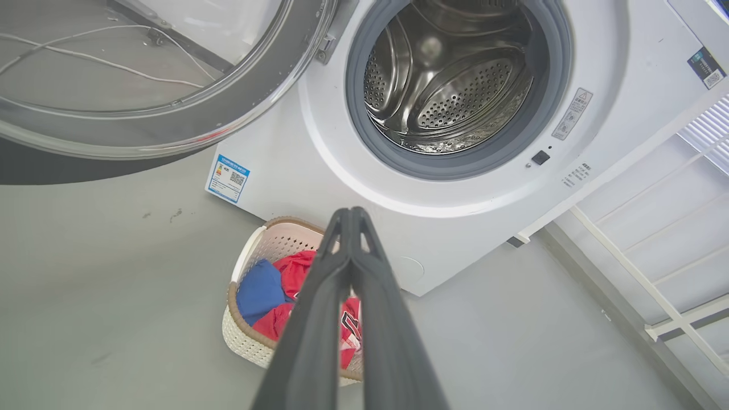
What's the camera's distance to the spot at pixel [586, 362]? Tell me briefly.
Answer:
Roughly 100.5 centimeters from the viewpoint.
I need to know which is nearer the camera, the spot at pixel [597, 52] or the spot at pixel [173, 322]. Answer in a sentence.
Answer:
The nearer one is the spot at pixel [597, 52].
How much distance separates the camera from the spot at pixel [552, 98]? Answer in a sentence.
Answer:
Its depth is about 42.4 centimeters.
